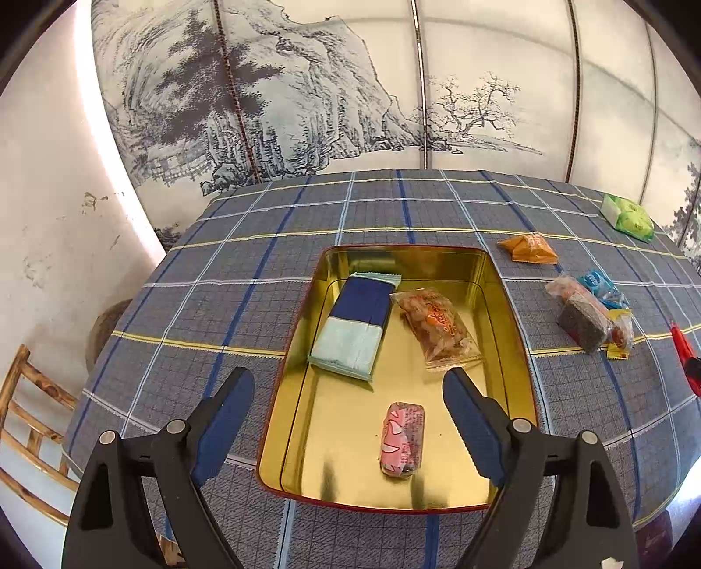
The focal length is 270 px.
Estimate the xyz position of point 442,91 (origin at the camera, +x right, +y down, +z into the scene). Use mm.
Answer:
(247, -544, 527)

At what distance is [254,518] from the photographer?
5.62 inches

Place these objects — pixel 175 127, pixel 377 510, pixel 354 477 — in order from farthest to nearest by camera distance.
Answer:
1. pixel 175 127
2. pixel 354 477
3. pixel 377 510

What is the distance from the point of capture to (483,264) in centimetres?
25.6

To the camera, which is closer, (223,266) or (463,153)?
(223,266)

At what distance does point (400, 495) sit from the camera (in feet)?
0.500

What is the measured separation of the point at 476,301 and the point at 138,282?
111.7 centimetres

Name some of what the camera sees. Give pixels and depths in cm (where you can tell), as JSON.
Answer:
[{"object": "pink sweet", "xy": [403, 439], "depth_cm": 15.3}, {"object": "green pack", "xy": [629, 217]}, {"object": "orange packet", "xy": [528, 250], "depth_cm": 28.9}, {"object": "checked tablecloth", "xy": [219, 307], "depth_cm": 31.2}, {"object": "gold tin", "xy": [513, 333], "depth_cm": 18.6}]

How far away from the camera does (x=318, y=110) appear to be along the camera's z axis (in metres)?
0.583

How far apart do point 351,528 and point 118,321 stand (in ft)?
1.434

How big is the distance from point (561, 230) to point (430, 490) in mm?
458

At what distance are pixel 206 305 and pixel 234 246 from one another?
0.138 metres

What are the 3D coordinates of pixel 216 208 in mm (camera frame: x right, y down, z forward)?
(-314, -209, 560)

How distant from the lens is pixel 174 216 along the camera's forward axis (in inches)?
30.90

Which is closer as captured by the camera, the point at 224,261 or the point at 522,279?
the point at 522,279

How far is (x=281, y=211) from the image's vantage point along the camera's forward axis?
19.05 inches

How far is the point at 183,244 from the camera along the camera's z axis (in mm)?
460

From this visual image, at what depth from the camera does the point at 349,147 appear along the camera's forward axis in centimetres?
66.2
